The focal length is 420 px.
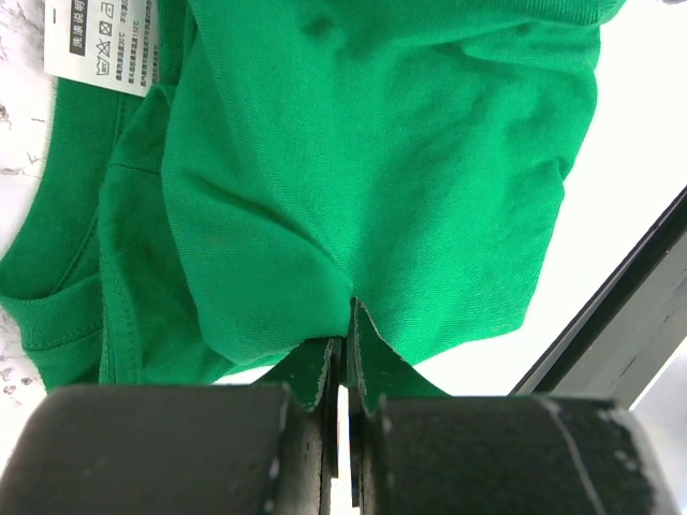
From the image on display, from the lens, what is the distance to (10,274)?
0.429ft

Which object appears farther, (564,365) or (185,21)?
(564,365)

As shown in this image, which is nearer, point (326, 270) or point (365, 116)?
point (326, 270)

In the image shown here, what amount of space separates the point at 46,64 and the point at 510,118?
0.167m

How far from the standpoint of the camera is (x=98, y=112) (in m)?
0.128

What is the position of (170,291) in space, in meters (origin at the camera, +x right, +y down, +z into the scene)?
(-0.060, 0.011, 0.140)

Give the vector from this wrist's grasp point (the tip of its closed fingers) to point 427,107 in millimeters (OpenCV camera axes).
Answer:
(31, -75, 8)

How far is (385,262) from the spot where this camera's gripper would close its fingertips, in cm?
2.4

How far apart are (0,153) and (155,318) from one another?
2.60 inches

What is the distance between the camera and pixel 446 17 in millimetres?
140

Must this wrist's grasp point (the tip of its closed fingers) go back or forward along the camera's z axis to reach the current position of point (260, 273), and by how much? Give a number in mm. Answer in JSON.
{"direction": "back", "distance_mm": 32}

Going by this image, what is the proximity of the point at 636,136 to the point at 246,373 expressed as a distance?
0.272 m

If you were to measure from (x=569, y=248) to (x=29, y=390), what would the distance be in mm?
288

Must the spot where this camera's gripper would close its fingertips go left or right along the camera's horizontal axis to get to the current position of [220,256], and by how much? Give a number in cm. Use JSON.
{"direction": "left", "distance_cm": 3.4}

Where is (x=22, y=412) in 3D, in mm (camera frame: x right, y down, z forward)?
(-118, 55, 150)

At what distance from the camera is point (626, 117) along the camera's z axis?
0.253 m

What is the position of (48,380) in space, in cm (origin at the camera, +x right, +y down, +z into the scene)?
(-10.1, 4.1, 14.0)

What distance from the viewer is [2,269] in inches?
5.12

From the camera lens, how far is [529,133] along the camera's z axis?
0.187 m

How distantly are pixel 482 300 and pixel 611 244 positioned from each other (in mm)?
154

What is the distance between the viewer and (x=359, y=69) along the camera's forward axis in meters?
0.140

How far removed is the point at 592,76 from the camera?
183 millimetres

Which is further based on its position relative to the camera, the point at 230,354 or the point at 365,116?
the point at 365,116

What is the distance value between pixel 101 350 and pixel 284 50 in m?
0.113

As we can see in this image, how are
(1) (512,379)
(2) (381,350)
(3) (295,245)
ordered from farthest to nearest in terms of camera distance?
(1) (512,379)
(3) (295,245)
(2) (381,350)

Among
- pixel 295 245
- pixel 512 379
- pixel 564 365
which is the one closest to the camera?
pixel 295 245

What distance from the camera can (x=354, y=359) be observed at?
0.092 metres
